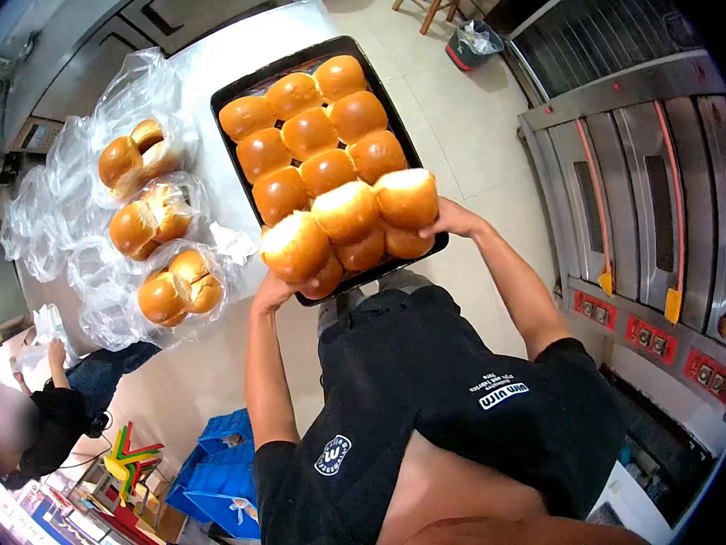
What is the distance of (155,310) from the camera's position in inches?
18.86

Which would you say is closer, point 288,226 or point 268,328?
point 288,226

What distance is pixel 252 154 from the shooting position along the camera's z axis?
20.59 inches

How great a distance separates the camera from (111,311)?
1.991ft

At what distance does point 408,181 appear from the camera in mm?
469

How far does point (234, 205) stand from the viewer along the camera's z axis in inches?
25.41

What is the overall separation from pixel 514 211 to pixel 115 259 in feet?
5.992

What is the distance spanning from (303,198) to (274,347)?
31.3cm

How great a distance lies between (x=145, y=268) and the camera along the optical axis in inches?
20.46

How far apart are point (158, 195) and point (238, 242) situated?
24.1cm

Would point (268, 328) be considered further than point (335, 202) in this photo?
Yes

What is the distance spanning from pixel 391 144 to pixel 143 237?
23.61 inches

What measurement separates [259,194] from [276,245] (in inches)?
7.30

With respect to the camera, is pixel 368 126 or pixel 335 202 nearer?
pixel 335 202

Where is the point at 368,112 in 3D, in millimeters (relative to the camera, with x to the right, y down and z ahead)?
(19, -346, 534)

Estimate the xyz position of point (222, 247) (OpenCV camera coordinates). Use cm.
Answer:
(-35.6, -6.4, 63.9)

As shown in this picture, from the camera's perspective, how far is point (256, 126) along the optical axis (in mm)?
528

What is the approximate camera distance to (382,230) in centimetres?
57.5

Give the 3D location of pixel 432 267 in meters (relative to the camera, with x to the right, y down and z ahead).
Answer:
(0.334, -0.023, 1.300)

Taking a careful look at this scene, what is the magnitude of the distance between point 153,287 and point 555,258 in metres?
1.984

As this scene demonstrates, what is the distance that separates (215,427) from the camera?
1.428 m
